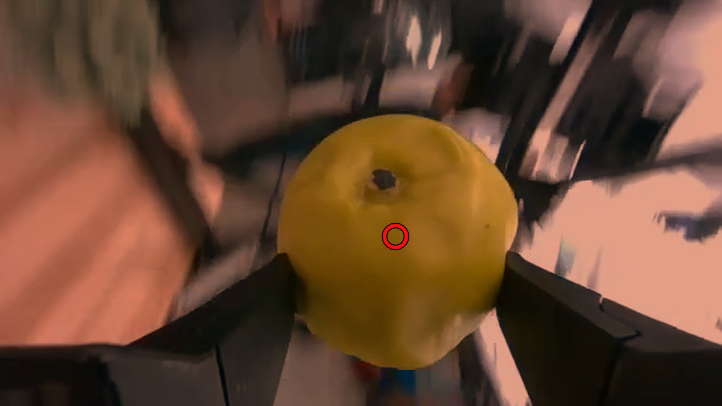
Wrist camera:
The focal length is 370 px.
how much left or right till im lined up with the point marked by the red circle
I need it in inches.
Left 0.1 inches.
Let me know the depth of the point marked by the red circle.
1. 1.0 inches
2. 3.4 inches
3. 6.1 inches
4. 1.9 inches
2
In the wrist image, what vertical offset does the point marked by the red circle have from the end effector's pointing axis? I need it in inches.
Up 0.8 inches.
